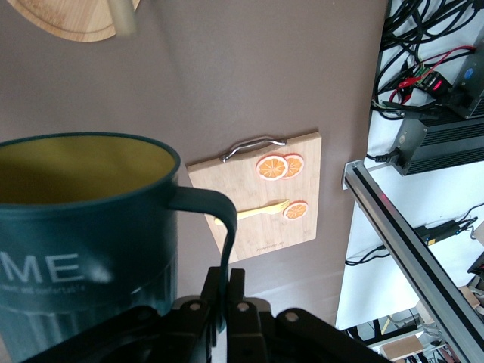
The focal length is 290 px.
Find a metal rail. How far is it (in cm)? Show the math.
Pixel: (400, 234)
Edges: (402, 272), (431, 251)
Size in pixels = √((431 - 402)² + (272 - 251)²) = 36 px
True size ≈ 5.4 cm
Distance from the camera = focal length × true size / size in pixels = 290 × 5.4 / 36 = 43.5 cm
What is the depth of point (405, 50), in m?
0.44
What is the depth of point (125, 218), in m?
0.10
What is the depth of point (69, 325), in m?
0.11
